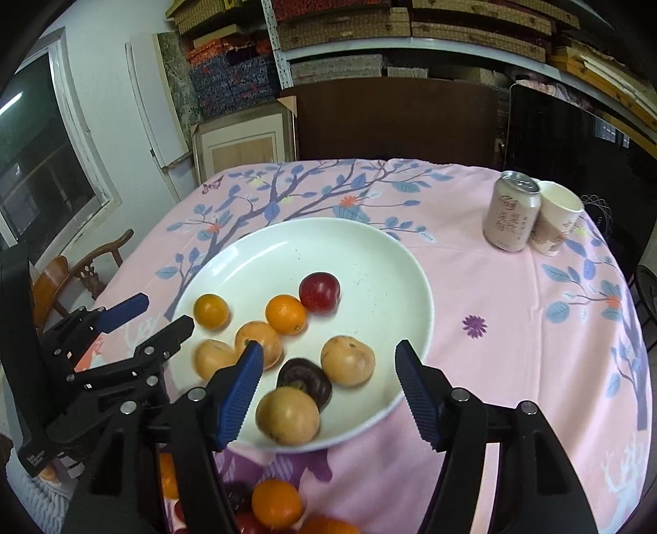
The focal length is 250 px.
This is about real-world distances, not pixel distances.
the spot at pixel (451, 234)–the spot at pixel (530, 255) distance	117 millimetres
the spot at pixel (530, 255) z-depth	255 millimetres
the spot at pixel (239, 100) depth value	1009 millimetres
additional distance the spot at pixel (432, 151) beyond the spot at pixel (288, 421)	717 millimetres
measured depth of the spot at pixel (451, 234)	299 millimetres
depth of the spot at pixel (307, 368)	182 millimetres
